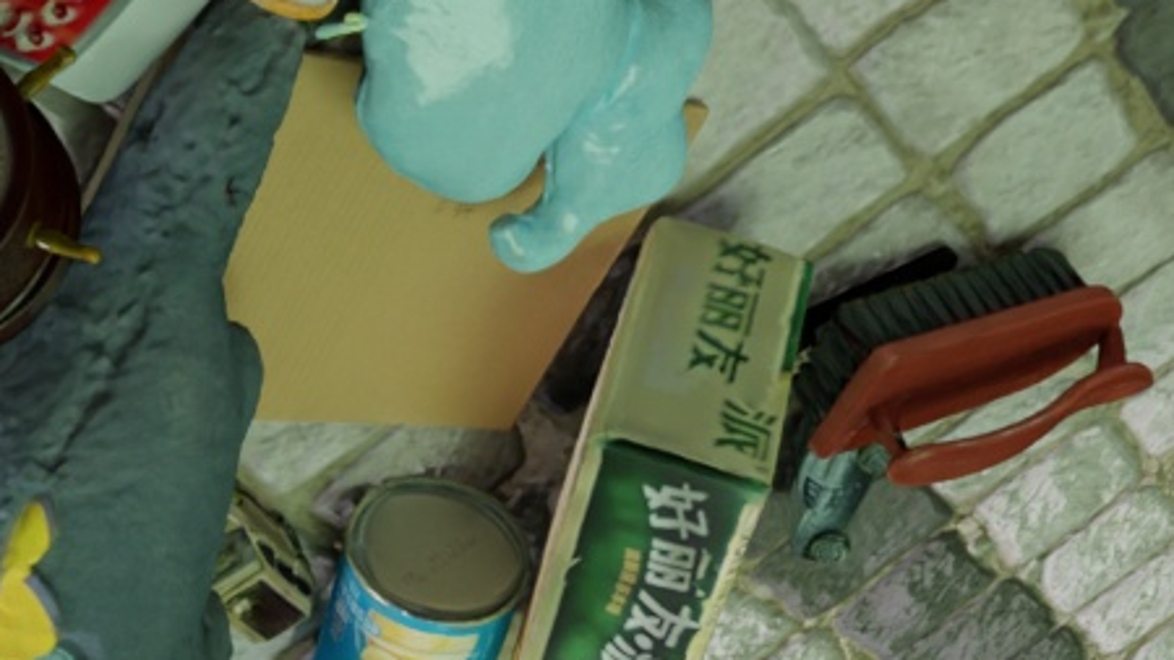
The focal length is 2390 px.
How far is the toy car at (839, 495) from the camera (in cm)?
96.5
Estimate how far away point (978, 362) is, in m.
0.883
